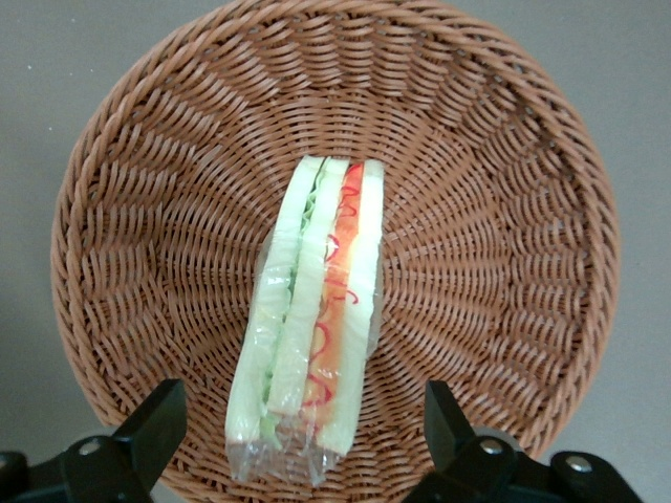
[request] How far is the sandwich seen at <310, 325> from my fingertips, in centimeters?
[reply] Approximately 2.5 centimeters.
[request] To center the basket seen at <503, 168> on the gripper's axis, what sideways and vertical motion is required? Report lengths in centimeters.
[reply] Move 10.9 centimeters right and 9.1 centimeters up.
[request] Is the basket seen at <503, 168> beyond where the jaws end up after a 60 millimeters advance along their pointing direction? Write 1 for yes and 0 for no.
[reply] 1
